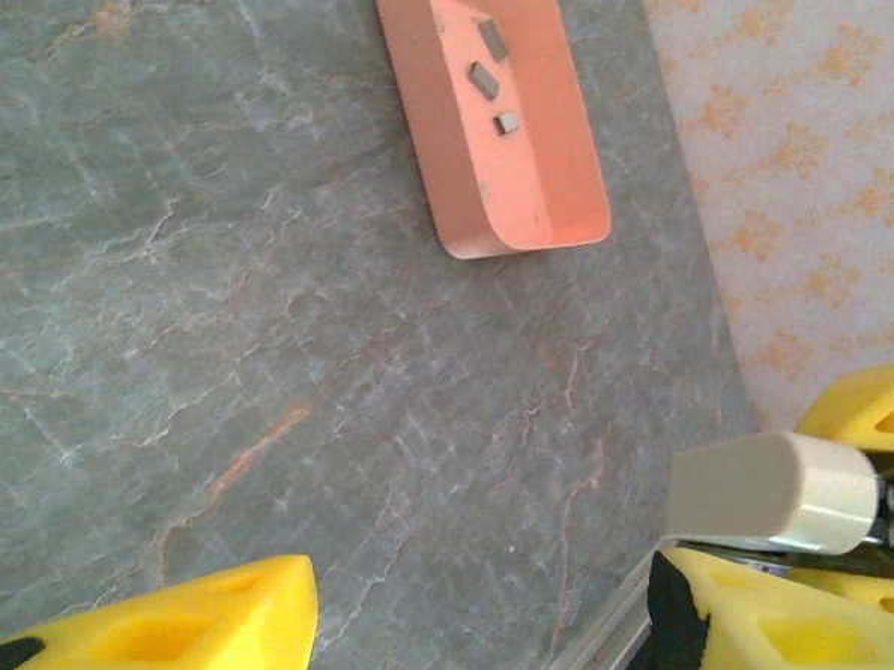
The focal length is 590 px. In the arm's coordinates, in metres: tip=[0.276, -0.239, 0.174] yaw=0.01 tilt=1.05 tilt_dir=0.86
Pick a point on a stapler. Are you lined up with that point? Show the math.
Stapler: pixel (774, 487)
Going straight down, the gripper lands at: (127, 552)
Offset right in the picture ~ 0.048 m
Offset up in the picture ~ 0.015 m
Picture right, in the arm's axes = (cos(yaw), sin(yaw)) = (cos(0.01), sin(0.01)) = (1.000, 0.010)
Picture up, in the arm's axes = (-sin(yaw), cos(yaw)) = (-0.010, 1.000)
Move = offset right * picture right + offset up * picture up = 0.048 * (1.000, 0.010) + 0.015 * (-0.010, 1.000) = (0.048, 0.015) m
Goal = tip + move = (0.276, -0.239) + (0.048, 0.015) = (0.324, -0.224) m
Length of the move = sqrt(0.048**2 + 0.015**2) = 0.050 m
Lined up (within 0.02 m)? 0.050 >= 0.02, so no
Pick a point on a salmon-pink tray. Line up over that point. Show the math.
Salmon-pink tray: pixel (534, 181)
Going straight down, the gripper lands at: (127, 552)
Offset right in the picture ~ 0.224 m
Offset up in the picture ~ 0.237 m
Picture right, in the arm's axes = (cos(yaw), sin(yaw)) = (cos(0.01), sin(0.01)) = (1.000, 0.010)
Picture up, in the arm's axes = (-sin(yaw), cos(yaw)) = (-0.010, 1.000)
Move = offset right * picture right + offset up * picture up = 0.224 * (1.000, 0.010) + 0.237 * (-0.010, 1.000) = (0.222, 0.239) m
Goal = tip + move = (0.276, -0.239) + (0.222, 0.239) = (0.498, 0.000) m
Length of the move = sqrt(0.222**2 + 0.239**2) = 0.326 m
Lined up before the move (within 0.02 m)? 0.326 >= 0.02, so no
